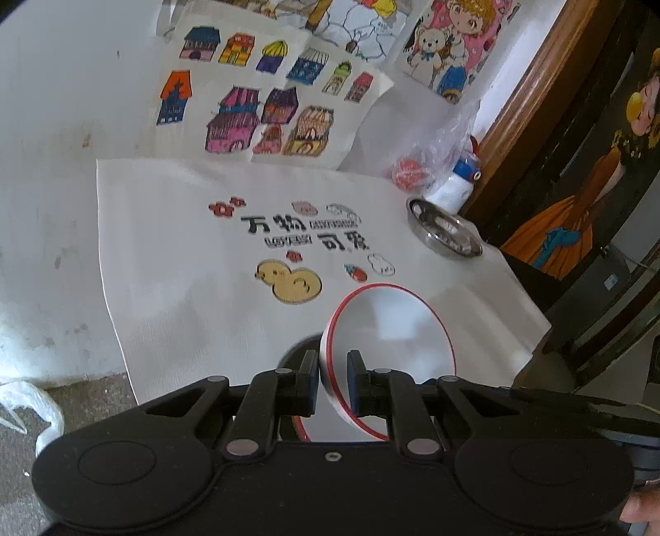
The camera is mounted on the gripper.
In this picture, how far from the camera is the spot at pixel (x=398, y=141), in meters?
0.612 meters
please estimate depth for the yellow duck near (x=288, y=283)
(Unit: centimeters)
31.4 centimeters
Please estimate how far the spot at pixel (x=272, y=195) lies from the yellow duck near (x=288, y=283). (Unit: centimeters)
16.5 centimeters
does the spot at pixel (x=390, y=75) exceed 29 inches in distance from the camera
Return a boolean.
false
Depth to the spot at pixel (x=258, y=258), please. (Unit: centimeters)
31.8 centimeters
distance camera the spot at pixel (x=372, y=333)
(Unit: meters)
0.179 meters
